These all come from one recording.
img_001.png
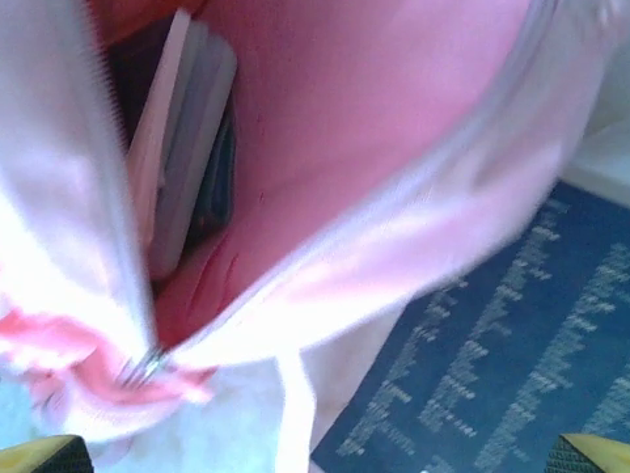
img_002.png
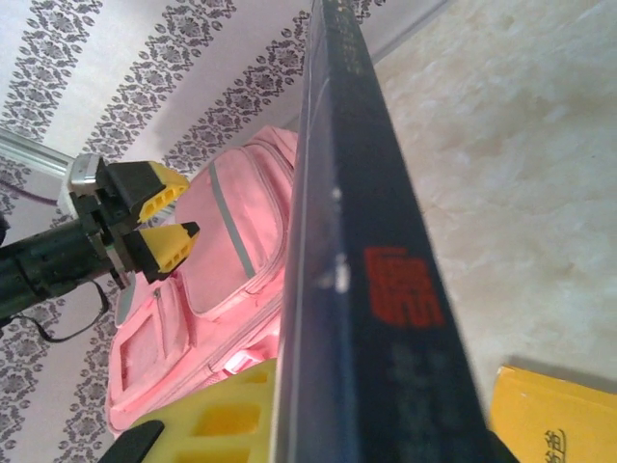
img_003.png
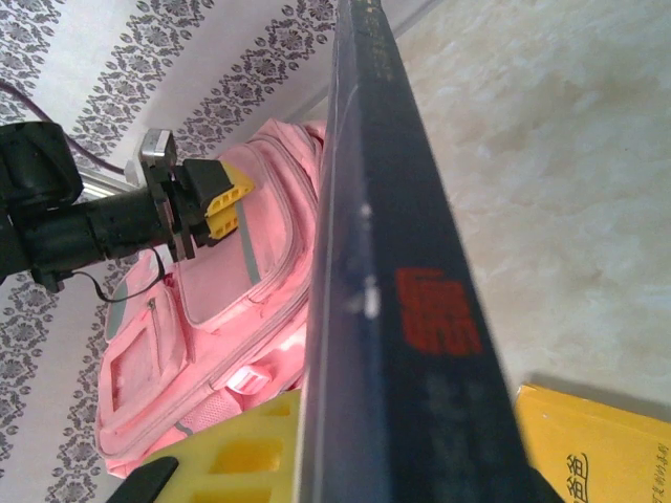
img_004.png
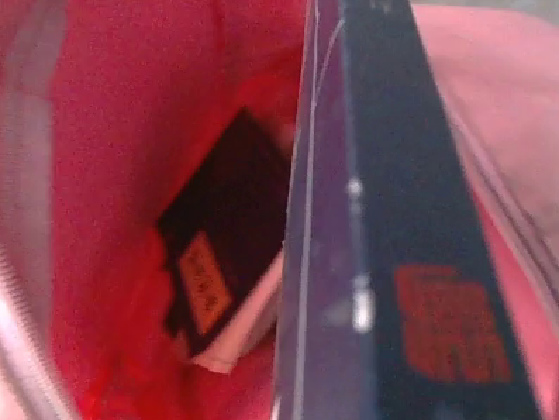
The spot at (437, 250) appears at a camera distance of 0.05 metres.
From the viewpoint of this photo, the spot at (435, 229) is 0.05 metres away.
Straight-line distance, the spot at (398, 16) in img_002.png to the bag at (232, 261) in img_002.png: 0.39 metres.
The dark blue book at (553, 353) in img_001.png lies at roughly 0.22 metres from the camera.
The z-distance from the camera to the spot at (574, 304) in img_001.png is 0.22 metres.
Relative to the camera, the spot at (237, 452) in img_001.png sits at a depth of 0.34 metres.
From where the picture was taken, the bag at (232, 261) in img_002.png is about 0.41 metres away.
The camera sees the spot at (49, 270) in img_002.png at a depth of 0.31 metres.
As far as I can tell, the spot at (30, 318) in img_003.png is 0.70 metres from the camera.
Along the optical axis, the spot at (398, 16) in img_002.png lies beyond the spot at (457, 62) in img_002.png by 0.09 metres.
